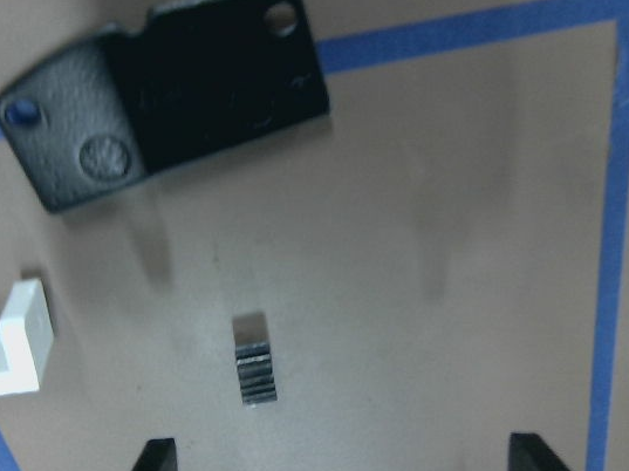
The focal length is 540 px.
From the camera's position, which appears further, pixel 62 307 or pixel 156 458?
pixel 62 307

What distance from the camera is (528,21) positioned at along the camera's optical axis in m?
0.174

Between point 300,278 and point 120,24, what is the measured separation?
98 millimetres

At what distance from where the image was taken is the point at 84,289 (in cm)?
17.7

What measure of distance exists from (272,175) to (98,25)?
6.6 cm

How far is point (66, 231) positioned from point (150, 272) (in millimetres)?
29

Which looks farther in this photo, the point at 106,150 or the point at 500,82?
the point at 500,82

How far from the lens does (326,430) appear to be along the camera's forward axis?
0.716 feet

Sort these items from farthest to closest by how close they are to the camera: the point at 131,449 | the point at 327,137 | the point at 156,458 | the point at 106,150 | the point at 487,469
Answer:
the point at 487,469 > the point at 131,449 > the point at 327,137 > the point at 106,150 > the point at 156,458

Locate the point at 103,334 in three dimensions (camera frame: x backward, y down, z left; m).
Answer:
(-0.184, 0.034, 0.073)

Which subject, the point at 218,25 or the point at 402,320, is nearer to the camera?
the point at 218,25

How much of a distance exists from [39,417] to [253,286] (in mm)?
92

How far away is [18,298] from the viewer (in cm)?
16.2

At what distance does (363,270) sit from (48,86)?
11.5 cm

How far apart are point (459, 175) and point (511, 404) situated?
4.29 inches

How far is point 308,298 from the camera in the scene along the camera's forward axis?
19.5 centimetres

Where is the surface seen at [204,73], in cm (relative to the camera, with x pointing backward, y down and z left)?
(-15.0, -4.5, 3.0)

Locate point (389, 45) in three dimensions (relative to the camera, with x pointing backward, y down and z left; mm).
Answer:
(-168, -58, -23)

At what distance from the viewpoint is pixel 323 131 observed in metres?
0.174

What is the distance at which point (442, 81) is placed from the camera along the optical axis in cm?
17.5

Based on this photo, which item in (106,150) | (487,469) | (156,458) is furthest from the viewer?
(487,469)

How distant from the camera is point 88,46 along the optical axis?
0.468ft

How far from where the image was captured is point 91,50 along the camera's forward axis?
14.3cm
